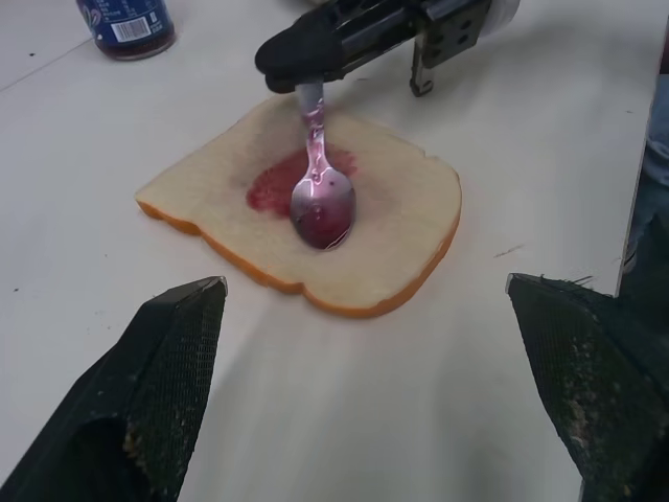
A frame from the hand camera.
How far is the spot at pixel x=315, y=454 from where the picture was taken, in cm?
13 cm
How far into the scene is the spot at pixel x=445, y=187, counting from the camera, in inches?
7 in
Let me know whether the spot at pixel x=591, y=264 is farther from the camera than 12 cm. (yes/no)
yes
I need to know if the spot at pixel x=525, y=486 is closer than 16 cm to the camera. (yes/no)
yes
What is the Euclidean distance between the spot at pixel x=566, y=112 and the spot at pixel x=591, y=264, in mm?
105 mm
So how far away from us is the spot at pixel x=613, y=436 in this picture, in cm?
7 cm
